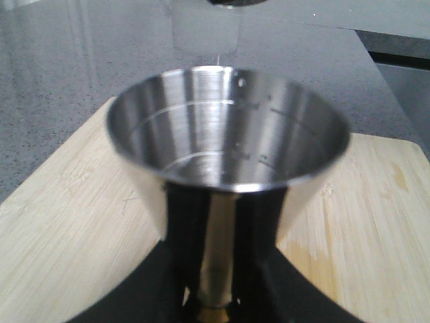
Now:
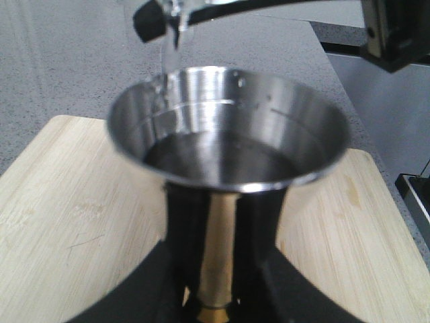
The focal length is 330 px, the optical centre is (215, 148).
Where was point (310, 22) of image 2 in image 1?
[356, 31]
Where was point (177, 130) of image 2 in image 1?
moved
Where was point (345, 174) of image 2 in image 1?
[392, 161]
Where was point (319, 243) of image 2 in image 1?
[364, 218]
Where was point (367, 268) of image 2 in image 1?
[415, 244]
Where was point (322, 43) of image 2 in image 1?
[370, 52]
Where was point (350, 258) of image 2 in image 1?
[396, 234]
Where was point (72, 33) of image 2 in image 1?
[128, 34]
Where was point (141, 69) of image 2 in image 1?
[189, 65]
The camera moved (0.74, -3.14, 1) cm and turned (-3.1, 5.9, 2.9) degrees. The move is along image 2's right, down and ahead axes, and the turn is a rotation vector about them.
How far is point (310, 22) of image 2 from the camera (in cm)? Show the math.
Same point in image 1: (356, 31)
Lens distortion: small
Corrected for the turn = (356, 31) rotated by (3.1, -5.9, -2.9) degrees = (314, 9)
Disparity in y = 9 - 22 = -13 px
Pixels from centre = 9 - 148 = -139 px
Depth = (focal length * move down - pixels from centre * move ahead) / disparity = (330 * (-3.14) - (-139) * 1) / (-13) = (-1036.2 - (-139)) / (-13) = -897.2 / (-13) = 69.0 cm
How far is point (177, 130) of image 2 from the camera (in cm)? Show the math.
Same point in image 1: it moved, so can't triangulate
Depth by eye ≈ 12.0 cm
